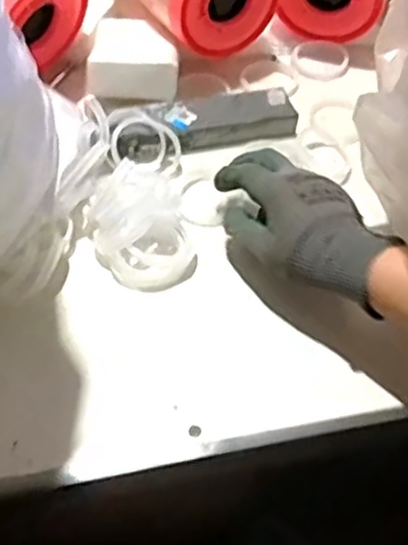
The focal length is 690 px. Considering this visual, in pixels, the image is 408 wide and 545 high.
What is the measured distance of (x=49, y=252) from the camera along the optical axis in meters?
0.588

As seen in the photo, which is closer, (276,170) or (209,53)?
(276,170)

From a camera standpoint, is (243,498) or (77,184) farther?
(243,498)

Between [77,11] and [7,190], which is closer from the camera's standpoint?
[7,190]

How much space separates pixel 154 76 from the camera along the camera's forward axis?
0.680 m

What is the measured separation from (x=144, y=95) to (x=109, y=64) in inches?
1.88

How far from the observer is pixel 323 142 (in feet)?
2.350

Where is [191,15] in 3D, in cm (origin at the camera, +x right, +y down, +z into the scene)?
(-1.5, -26.8, 69.7)

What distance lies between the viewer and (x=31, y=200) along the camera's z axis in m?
0.557

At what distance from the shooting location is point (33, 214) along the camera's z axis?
57.3cm

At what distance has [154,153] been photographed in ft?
2.264

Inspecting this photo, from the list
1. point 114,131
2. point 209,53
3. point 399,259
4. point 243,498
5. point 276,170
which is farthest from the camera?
point 243,498

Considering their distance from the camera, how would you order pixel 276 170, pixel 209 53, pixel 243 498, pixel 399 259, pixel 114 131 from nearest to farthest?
1. pixel 399 259
2. pixel 276 170
3. pixel 114 131
4. pixel 209 53
5. pixel 243 498

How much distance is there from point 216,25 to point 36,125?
283 mm

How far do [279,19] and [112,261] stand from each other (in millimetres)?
397

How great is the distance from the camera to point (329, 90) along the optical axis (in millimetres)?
787

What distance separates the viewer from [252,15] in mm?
724

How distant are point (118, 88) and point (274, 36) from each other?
0.236 metres

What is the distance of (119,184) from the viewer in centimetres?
60.7

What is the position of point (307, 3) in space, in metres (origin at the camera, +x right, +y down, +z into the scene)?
(0.123, -0.322, 0.787)

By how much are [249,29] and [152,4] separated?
111mm

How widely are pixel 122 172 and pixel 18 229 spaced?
0.107m

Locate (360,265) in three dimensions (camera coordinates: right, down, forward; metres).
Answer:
(0.117, -0.005, 0.512)
